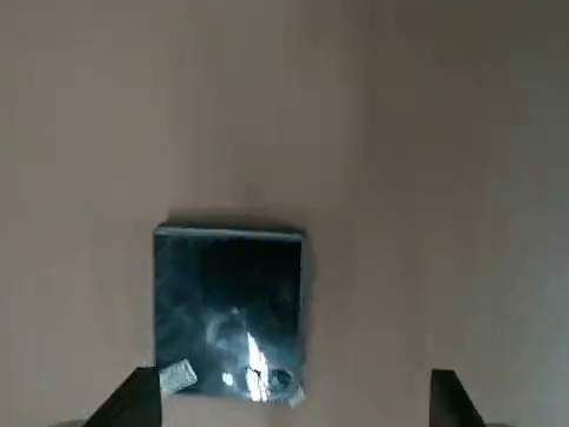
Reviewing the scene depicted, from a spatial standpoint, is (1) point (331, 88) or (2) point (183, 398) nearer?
(1) point (331, 88)

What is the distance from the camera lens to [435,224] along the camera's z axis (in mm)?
215

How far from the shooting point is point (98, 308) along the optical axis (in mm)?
238

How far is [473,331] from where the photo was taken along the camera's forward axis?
21.7cm

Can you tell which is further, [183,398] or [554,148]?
[183,398]

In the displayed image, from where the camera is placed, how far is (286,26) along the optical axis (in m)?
0.21

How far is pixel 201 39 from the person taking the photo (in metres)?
0.22

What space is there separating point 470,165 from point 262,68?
0.354 feet

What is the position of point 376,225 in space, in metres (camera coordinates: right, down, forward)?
(0.045, 0.006, 0.218)

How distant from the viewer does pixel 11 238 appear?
0.784 ft

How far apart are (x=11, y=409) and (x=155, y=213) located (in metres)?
0.13

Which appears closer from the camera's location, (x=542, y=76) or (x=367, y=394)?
(x=542, y=76)

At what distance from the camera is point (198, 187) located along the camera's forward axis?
8.91 inches

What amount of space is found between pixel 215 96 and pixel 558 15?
16.2cm

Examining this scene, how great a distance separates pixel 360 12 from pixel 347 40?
14 millimetres

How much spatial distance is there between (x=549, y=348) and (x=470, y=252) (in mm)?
63

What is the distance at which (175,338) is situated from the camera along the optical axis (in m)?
0.22

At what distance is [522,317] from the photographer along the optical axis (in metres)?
0.21

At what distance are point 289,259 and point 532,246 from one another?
0.12 m

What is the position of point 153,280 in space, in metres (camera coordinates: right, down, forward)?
(-0.061, 0.032, 0.221)

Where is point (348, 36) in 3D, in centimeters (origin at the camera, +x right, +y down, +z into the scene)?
(3.0, -8.2, 21.2)
